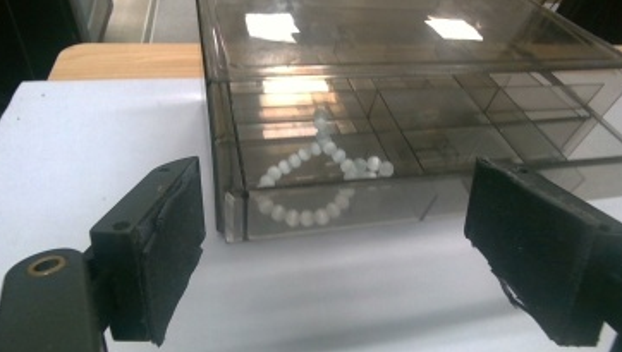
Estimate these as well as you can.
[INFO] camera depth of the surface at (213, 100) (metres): 0.149
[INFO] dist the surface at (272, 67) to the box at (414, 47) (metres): 0.080
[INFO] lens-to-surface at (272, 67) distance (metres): 0.158
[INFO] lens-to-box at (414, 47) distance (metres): 0.192
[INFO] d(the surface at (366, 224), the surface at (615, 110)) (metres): 0.180
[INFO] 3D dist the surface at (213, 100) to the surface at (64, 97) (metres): 0.207
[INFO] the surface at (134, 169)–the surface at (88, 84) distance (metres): 0.108
